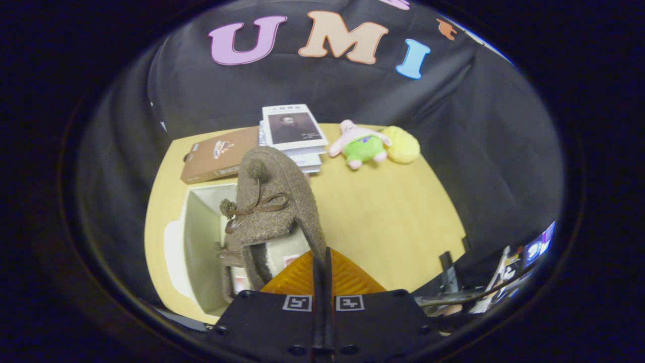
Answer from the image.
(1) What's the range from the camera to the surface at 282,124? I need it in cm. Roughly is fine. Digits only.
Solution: 47
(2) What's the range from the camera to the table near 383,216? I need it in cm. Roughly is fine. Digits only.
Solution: 47
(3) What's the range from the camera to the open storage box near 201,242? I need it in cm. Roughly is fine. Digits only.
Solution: 24
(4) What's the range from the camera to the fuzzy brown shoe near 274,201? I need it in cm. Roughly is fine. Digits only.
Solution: 14
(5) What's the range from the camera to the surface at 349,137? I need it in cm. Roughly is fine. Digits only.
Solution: 54
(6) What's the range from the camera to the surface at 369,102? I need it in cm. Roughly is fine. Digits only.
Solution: 74
